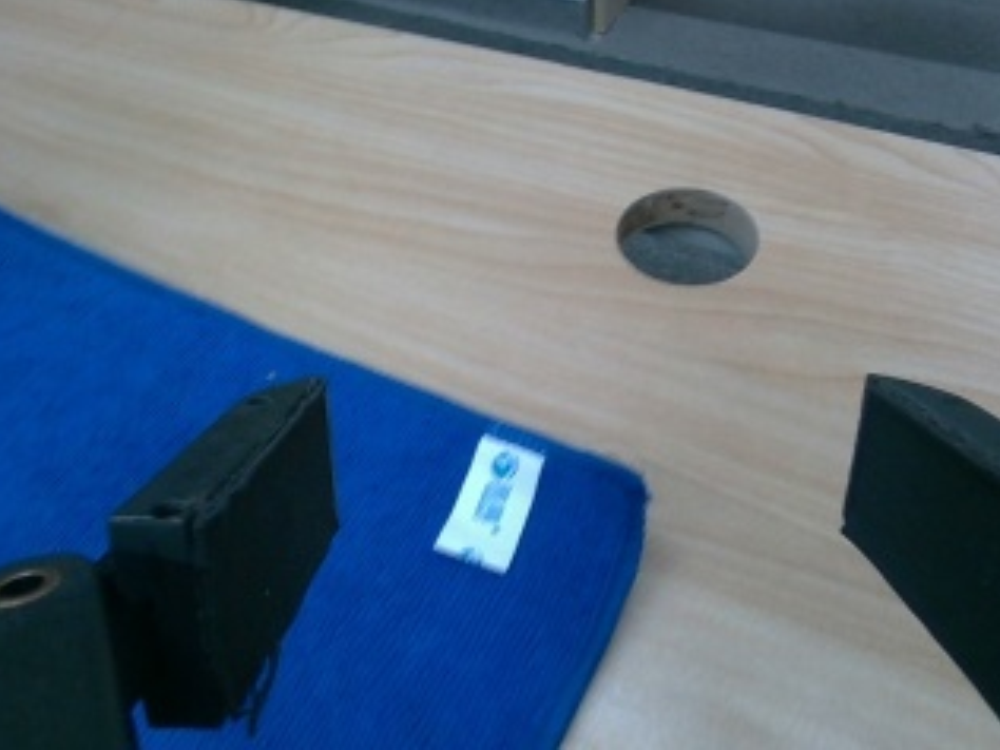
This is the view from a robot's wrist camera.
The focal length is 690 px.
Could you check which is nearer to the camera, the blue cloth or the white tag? The white tag.
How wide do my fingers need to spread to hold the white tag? 20mm.
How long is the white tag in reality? 35mm.
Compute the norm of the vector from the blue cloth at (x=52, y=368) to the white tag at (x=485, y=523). 160mm.
